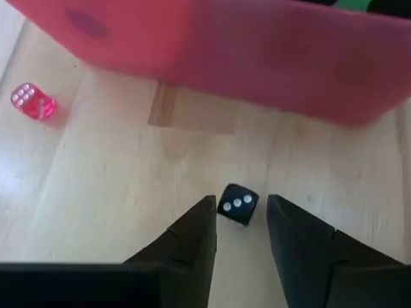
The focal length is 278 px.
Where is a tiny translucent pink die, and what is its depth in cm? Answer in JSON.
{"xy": [33, 101], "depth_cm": 13.6}
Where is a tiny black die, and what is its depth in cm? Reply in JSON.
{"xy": [238, 205], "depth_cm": 11.1}
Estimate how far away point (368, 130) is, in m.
0.124
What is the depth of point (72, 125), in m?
0.141
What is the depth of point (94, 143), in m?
0.137
